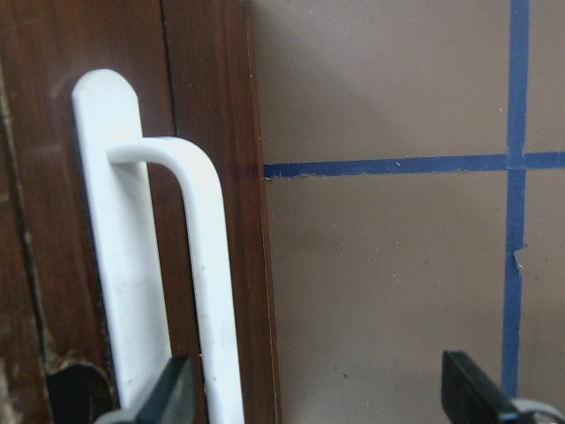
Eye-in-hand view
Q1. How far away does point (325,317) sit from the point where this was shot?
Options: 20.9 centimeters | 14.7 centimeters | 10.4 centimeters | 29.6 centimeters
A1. 29.6 centimeters

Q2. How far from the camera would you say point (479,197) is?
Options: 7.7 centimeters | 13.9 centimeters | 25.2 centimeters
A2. 25.2 centimeters

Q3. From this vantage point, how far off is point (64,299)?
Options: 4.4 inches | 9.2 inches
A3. 4.4 inches

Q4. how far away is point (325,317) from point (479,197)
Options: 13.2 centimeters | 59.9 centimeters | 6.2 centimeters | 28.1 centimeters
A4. 13.2 centimeters

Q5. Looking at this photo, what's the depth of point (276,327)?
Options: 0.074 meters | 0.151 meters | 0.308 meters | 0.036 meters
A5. 0.308 meters

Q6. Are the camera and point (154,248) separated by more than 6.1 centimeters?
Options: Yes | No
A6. Yes

